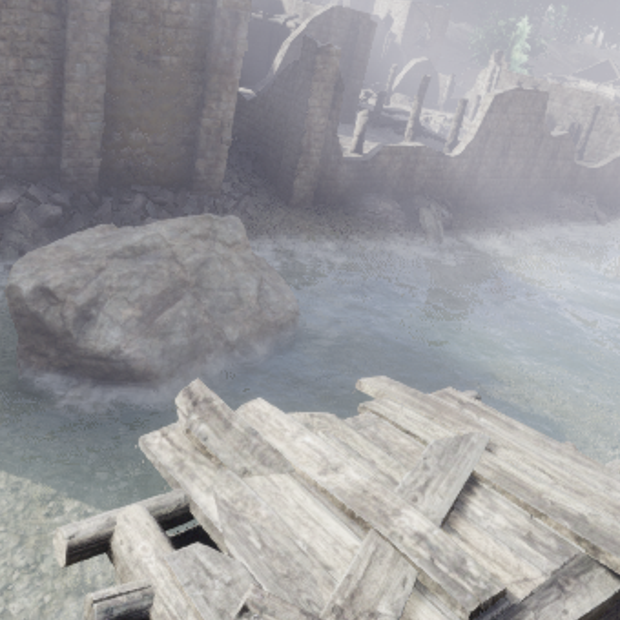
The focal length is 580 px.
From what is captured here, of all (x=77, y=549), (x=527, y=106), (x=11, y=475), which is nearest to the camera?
(x=77, y=549)

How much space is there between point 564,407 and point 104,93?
18579 millimetres

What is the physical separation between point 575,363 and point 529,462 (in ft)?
57.5

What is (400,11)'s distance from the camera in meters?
59.6

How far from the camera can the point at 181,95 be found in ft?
69.0

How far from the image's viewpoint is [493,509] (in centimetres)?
552

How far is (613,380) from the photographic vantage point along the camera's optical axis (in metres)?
21.6

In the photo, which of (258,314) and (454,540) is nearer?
(454,540)

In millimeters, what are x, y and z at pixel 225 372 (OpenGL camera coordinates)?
(-2361, -1644, -16127)

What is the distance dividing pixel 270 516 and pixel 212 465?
2.83ft

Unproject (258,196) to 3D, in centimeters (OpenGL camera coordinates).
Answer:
(-244, 534, -2636)

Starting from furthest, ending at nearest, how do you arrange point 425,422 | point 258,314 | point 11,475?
point 258,314 > point 11,475 > point 425,422

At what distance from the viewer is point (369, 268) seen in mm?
24712

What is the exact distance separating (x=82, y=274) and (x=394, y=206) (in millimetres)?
19026

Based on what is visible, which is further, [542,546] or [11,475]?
[11,475]

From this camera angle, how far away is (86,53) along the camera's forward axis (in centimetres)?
1837

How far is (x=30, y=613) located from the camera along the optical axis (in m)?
9.46

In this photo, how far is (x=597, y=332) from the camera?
25124mm

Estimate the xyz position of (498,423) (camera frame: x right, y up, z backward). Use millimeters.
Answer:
(2189, -1291, -7112)

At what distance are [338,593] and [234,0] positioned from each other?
2049 centimetres

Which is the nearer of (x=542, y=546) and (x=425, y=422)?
(x=542, y=546)

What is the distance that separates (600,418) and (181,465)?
17.1 m

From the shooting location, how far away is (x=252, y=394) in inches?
628
